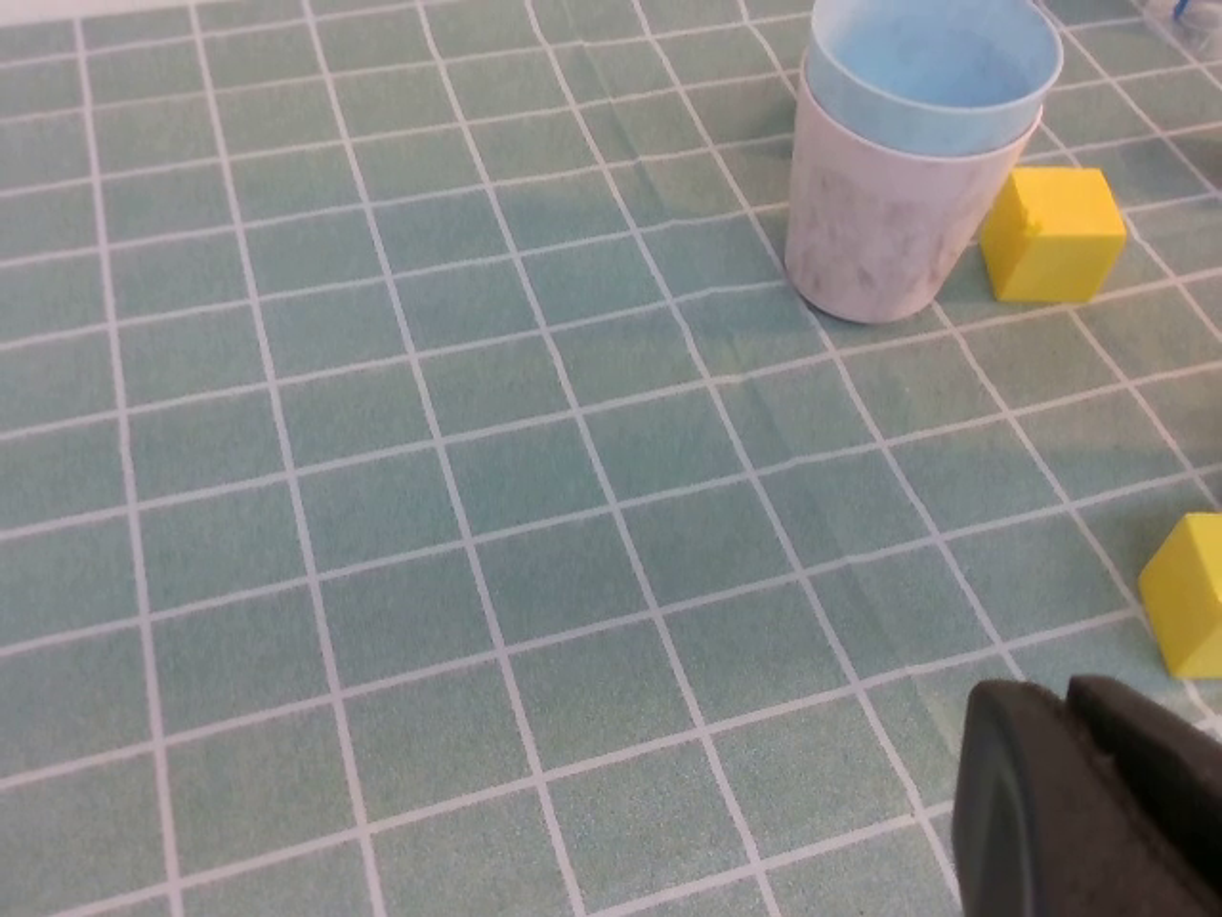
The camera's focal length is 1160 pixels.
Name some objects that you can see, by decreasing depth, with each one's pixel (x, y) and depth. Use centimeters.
1. yellow block: [1051, 234]; 40.7 cm
2. light blue cup: [915, 77]; 38.2 cm
3. pink cup: [875, 232]; 38.2 cm

